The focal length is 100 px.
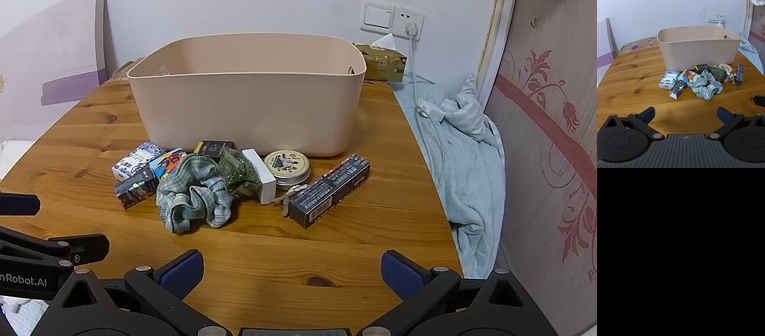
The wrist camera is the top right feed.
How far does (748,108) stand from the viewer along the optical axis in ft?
0.708

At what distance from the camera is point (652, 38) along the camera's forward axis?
2.135ft

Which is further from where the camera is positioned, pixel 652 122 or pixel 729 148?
pixel 652 122

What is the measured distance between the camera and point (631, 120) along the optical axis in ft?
0.262

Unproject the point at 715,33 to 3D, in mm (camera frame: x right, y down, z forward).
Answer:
(168, -256, 420)

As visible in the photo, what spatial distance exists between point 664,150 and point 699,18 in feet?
2.658

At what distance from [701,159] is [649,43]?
64.8 cm

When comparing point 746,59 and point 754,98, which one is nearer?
point 754,98

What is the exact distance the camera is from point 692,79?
0.915 feet

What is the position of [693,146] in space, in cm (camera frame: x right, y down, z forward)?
(0.7, 3.9, 5.0)

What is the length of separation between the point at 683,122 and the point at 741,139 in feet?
0.583

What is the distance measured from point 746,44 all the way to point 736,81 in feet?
1.665

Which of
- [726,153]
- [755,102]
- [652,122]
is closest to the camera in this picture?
[726,153]

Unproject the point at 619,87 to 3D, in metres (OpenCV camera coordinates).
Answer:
(-0.233, 0.012, 0.312)

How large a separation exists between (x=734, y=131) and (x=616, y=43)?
92.3 cm

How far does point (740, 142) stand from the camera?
45 mm

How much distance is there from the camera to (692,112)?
230 mm

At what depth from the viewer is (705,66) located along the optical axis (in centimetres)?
30.2

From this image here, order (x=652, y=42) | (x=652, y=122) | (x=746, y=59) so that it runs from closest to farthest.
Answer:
(x=652, y=122), (x=746, y=59), (x=652, y=42)

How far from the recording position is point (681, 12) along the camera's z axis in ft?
1.875

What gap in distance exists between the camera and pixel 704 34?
426mm

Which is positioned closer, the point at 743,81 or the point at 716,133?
the point at 716,133

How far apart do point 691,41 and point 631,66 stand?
0.306m
